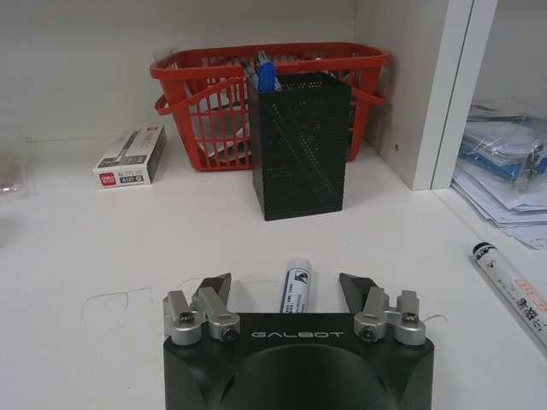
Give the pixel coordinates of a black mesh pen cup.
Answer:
(298,145)

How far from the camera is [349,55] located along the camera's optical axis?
45.0 cm

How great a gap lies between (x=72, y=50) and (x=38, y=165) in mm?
164

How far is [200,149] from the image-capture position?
371 mm

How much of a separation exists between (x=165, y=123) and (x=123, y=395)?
0.416 meters

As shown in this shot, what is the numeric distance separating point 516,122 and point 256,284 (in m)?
0.288

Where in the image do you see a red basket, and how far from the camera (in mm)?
[214,95], 330 mm

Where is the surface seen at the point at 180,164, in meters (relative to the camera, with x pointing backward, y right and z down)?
(-0.412, -0.109, -0.054)

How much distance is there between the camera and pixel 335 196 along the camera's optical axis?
0.970 feet

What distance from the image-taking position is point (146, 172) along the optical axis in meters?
0.363

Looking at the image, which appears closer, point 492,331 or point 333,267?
point 492,331

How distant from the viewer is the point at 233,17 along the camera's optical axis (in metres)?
0.447

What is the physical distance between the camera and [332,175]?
0.931ft

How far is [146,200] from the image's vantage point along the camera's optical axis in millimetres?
339

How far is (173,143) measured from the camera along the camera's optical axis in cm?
47.6

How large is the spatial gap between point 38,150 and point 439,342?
1.776 feet

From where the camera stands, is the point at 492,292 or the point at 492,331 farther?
the point at 492,292

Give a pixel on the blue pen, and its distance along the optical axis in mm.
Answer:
(267, 78), 234 mm

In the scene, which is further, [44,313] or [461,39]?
[461,39]

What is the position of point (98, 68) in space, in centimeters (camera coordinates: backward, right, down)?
(-46.7, -24.0, -19.6)
